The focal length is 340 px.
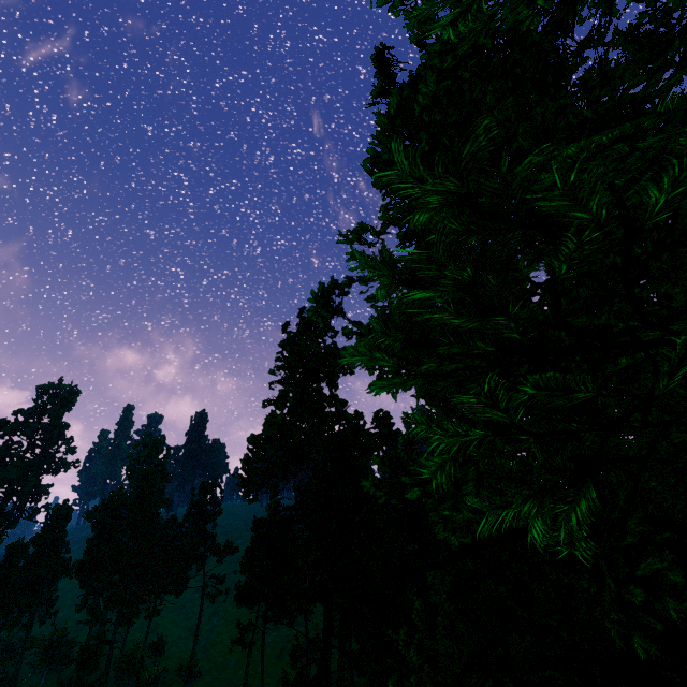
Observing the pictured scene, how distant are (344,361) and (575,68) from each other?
51.1 ft

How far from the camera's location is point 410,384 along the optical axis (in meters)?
2.87

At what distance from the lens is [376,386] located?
2.96 metres

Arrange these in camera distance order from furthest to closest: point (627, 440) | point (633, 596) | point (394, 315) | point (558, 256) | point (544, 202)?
1. point (627, 440)
2. point (633, 596)
3. point (394, 315)
4. point (558, 256)
5. point (544, 202)

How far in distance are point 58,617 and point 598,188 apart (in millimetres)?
121142

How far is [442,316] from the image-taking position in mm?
2074

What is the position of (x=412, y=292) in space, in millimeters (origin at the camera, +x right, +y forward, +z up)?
(390, 1935, 287)

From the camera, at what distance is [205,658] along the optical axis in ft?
204

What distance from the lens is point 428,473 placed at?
9.30ft

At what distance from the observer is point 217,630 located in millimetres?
69688

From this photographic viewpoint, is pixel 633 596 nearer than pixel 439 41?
Yes

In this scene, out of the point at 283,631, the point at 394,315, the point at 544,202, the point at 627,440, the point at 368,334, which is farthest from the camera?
the point at 283,631

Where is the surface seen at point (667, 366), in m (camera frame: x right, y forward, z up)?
(1.36, 1.45, -0.10)

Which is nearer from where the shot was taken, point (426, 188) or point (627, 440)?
point (426, 188)

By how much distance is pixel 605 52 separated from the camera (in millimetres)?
16125

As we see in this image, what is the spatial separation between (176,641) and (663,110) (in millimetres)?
96480

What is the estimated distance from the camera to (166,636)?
230ft

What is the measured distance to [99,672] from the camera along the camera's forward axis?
6088 centimetres

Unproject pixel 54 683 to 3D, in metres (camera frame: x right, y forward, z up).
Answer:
(-50.87, 60.41, -59.75)

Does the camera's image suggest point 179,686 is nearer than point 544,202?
No

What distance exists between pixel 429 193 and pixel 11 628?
301 ft

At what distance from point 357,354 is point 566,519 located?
1533mm

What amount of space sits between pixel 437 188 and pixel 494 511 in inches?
66.0
